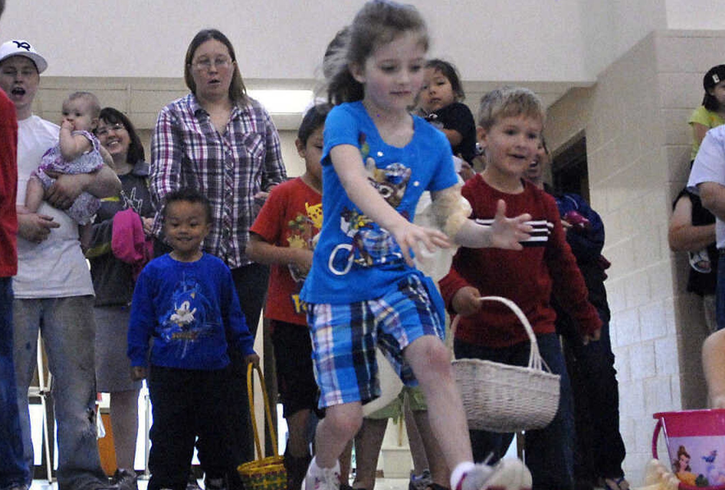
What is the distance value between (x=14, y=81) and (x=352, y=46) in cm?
183

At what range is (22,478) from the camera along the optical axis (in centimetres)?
332

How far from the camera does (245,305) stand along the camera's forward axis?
478 cm

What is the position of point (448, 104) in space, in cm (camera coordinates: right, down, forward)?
(34, -55, 505)

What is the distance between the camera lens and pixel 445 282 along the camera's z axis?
3.66 metres

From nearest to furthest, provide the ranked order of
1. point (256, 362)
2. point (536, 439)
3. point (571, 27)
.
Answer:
point (536, 439), point (256, 362), point (571, 27)

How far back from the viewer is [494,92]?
388cm

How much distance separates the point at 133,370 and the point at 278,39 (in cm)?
348

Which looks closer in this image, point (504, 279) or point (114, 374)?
point (504, 279)

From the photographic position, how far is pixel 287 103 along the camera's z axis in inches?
319

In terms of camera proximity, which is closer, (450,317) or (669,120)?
(450,317)

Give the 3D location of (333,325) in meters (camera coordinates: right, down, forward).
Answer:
(-0.07, 0.20, 3.14)

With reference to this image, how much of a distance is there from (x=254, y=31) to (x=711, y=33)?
103 inches

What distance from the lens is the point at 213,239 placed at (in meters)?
4.74

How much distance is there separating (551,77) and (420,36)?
4606mm

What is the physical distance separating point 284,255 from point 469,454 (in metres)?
1.55

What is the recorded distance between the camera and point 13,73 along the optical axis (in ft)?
15.1

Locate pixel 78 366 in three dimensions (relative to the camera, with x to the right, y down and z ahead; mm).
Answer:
(-927, 394, 4173)

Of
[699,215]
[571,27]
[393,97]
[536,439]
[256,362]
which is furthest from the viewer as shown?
[571,27]

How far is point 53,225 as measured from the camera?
14.3 ft

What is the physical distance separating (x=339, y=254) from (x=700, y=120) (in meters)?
3.56

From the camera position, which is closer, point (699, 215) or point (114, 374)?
point (114, 374)

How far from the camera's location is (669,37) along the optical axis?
6.67 m
